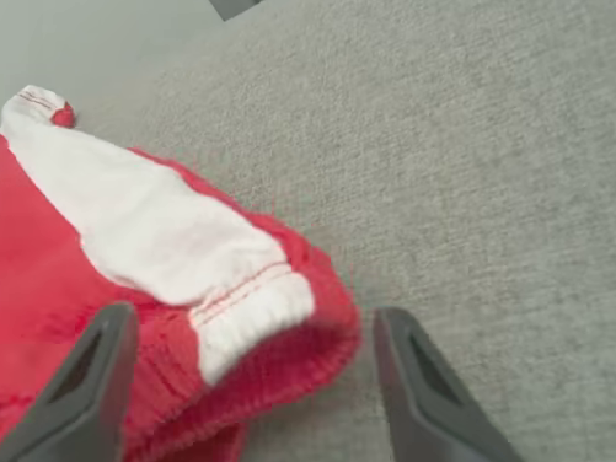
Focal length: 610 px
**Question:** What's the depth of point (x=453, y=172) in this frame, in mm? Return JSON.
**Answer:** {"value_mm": 156}

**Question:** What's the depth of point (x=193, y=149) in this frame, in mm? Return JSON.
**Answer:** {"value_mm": 229}

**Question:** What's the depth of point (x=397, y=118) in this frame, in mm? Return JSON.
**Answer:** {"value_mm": 180}

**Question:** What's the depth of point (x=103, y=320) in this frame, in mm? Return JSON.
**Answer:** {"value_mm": 95}

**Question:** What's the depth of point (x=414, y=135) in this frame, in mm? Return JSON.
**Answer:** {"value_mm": 171}

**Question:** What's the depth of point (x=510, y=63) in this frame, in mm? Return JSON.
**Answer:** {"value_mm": 173}

